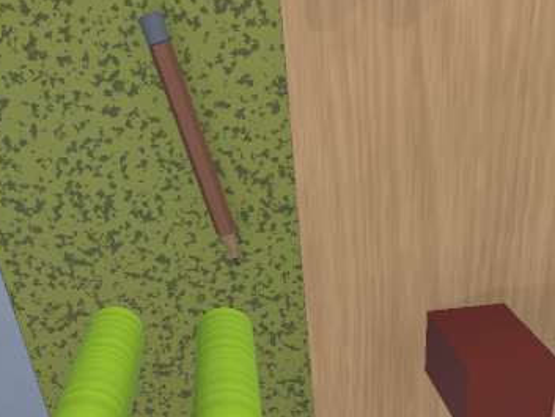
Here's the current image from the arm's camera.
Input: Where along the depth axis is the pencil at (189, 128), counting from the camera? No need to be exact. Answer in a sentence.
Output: It's 18 cm away.
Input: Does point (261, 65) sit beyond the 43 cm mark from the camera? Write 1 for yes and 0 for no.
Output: 0
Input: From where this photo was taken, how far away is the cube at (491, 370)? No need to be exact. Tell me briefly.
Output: 22 cm.
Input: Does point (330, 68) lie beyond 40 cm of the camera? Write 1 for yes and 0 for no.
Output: 0
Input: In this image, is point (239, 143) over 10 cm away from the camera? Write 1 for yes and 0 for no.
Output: 1
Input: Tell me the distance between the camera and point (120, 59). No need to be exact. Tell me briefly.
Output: 17 cm, roughly.
